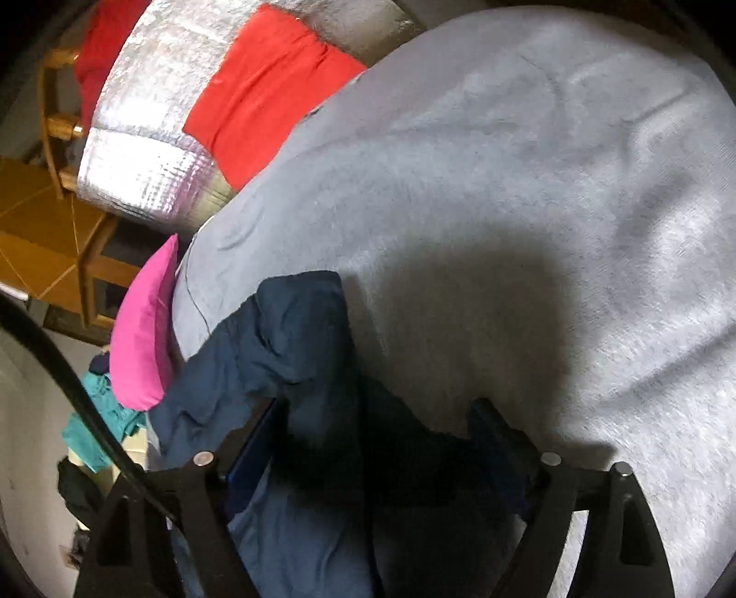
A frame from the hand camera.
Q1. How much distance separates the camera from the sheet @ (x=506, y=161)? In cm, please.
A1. around 11.6 cm

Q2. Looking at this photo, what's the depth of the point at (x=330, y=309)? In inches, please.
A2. around 5.5 in

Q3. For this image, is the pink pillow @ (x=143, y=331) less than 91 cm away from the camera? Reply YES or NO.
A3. YES

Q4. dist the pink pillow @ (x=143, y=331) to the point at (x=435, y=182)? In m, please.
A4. around 0.583 m

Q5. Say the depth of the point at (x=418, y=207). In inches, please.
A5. around 5.9 in

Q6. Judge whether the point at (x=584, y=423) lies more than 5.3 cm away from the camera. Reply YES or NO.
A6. YES

